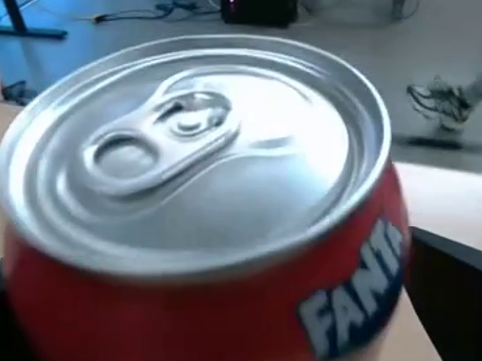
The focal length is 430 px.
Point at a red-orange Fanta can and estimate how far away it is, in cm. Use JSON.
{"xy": [204, 234], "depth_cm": 6.5}
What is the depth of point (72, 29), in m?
3.04
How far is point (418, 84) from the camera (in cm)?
209.4
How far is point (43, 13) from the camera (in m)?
3.27
